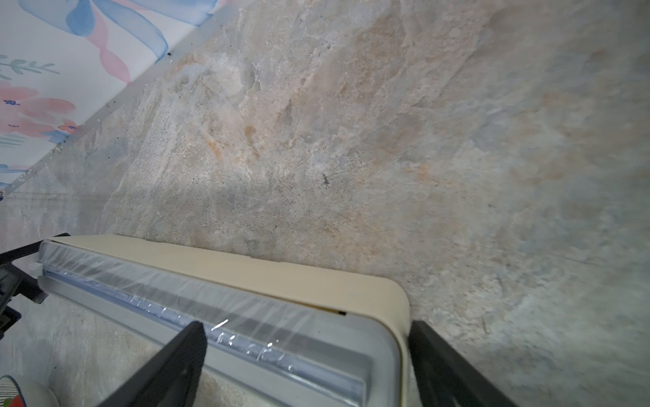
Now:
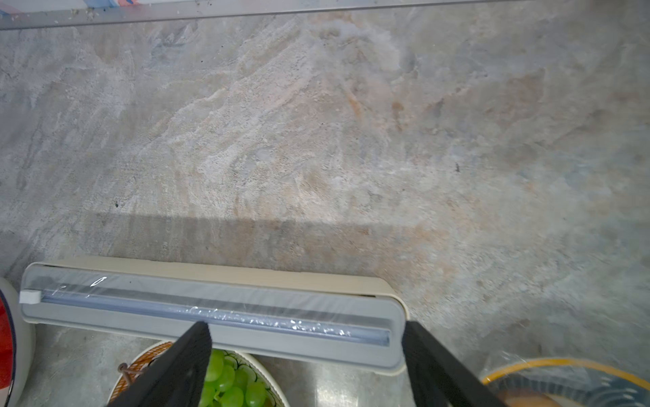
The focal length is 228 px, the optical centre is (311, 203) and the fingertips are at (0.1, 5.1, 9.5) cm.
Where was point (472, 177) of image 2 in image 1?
[344, 185]
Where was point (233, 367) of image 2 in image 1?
out of view
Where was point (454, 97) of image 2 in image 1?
[301, 91]
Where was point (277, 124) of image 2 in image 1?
[162, 193]
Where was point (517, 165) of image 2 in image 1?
[397, 147]
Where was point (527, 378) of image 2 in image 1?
out of view
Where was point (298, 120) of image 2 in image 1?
[176, 182]
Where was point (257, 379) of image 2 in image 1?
out of view
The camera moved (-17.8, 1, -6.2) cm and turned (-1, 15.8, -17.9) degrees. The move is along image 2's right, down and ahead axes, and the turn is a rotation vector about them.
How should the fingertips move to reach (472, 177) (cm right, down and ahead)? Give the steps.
Same point in image 1: (344, 185)
Lens distortion: small
Without the rotation = (344, 185) rotated by (1, -15.8, 17.9) degrees = (286, 182)
Disparity in x = 286 - 472 = -186 px
Pixels from centre = 286 - 311 = -25 px
Depth = (focal length * move right - pixels from centre * move ahead) / disparity = (228 * (-17.8) - (-25) * (-6.2)) / (-186) = (-4058.4 - 155) / (-186) = -4213.4 / (-186) = 22.7 cm
Right of the camera ~ 16.1 cm
Down from the camera ~ -2.4 cm
Offset = (right, down, depth) - fingertips = (16.1, -2.4, 22.7) - (0.1, 5.1, 9.5) = (16.0, -7.5, 13.2) cm
Is that point where the fingertips would close? no
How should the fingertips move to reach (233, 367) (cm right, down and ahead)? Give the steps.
Same point in image 1: out of view, so can't triangulate
Depth by eye ~ 21.8 cm
Right of the camera ~ -7.4 cm
Down from the camera ~ 14.6 cm
Offset = (right, down, depth) - fingertips = (-7.4, 14.6, 21.8) - (0.1, 5.1, 9.5) = (-7.5, 9.5, 12.3) cm
Is that point where the fingertips would close? no
